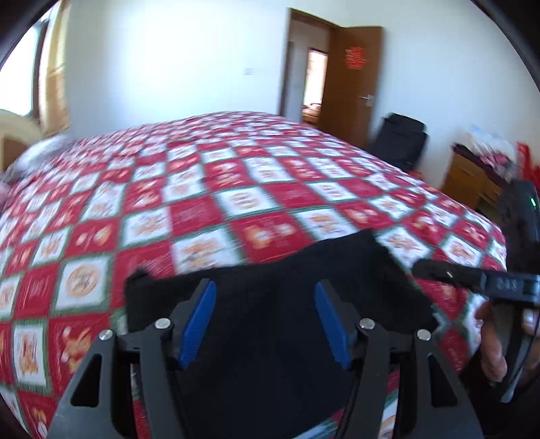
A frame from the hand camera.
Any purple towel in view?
No

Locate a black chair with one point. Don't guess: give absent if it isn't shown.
(402, 142)

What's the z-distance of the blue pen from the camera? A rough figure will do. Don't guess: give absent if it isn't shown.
absent

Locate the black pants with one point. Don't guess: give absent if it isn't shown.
(270, 304)

